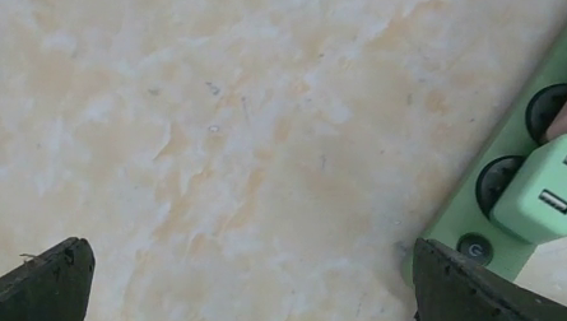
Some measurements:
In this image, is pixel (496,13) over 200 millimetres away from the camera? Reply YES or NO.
YES
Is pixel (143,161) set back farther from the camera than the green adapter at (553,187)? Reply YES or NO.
YES
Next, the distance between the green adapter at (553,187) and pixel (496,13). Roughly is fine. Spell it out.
one hundred thirty-eight millimetres
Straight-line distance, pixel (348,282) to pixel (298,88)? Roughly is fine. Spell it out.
one hundred sixteen millimetres
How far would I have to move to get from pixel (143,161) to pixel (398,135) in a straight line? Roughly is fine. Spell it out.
one hundred fifty-two millimetres
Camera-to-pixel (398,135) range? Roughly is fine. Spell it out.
three hundred eighteen millimetres
